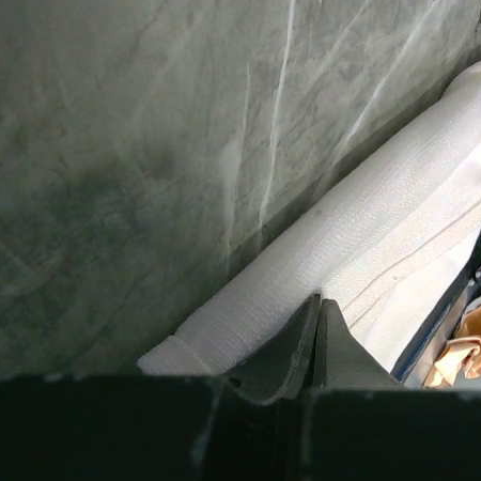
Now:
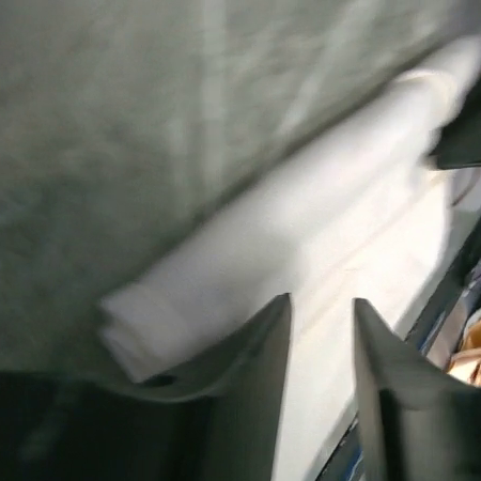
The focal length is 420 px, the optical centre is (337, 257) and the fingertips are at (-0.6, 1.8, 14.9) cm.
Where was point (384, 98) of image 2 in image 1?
[456, 95]
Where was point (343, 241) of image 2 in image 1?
[395, 250]
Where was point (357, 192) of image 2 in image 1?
[423, 198]
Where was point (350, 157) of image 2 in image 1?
[422, 161]
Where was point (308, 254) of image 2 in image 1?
[356, 268]
